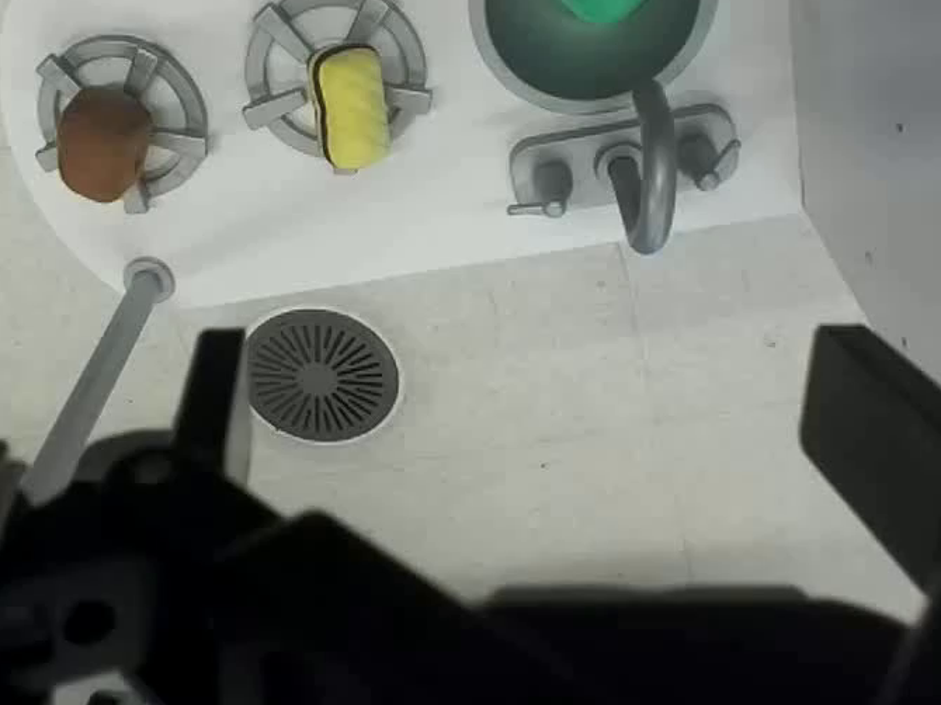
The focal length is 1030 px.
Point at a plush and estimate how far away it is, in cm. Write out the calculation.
Location: (353, 107)
Endpoints: (342, 47), (361, 169)
Apparent size = sqrt((361 - 342)**2 + (169 - 47)**2) = 123 px
Actual size ~ 8.2 cm
Distance from the camera = focal length * actual size / apparent size = 1030 * 8.2 / 123 = 68.7 cm
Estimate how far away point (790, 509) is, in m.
1.49
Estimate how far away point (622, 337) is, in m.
1.39
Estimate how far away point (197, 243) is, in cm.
84.0
